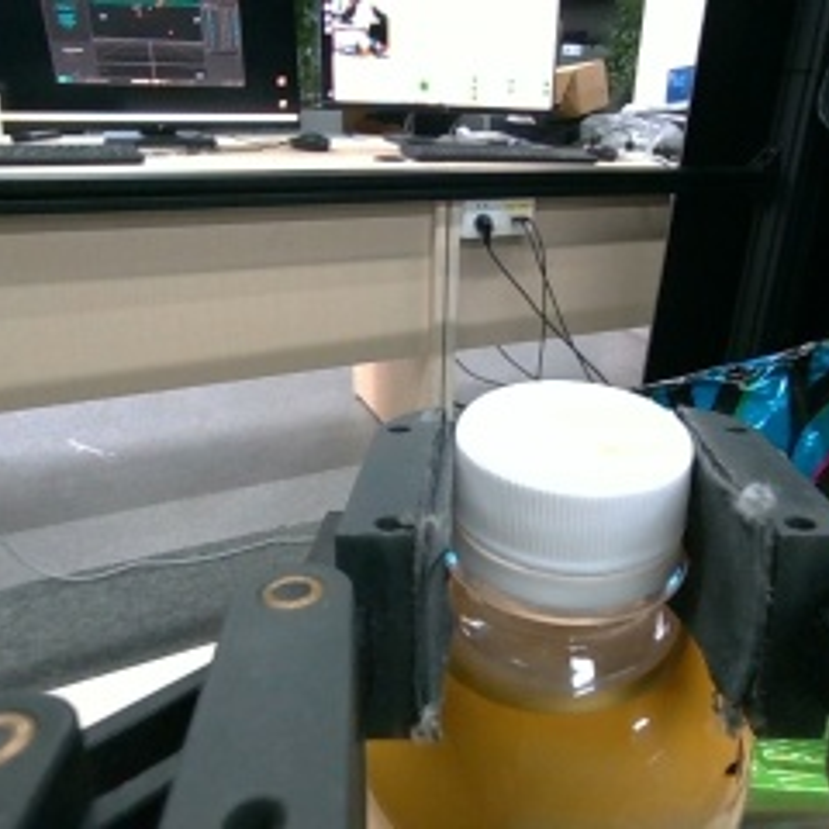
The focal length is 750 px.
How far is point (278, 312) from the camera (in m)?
1.489
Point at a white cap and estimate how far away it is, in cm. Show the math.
Position in the image: (575, 454)
Edge pixels: (457, 495), (685, 495)
Apparent size = 685 - 457 = 228 px
Actual size ≈ 2.5 cm
Depth = focal length * actual size / apparent size = 750 * 2.5 / 228 = 8.2 cm
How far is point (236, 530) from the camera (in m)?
1.606
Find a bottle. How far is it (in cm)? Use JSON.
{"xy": [588, 740], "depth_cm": 8.0}
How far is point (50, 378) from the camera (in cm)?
133.7
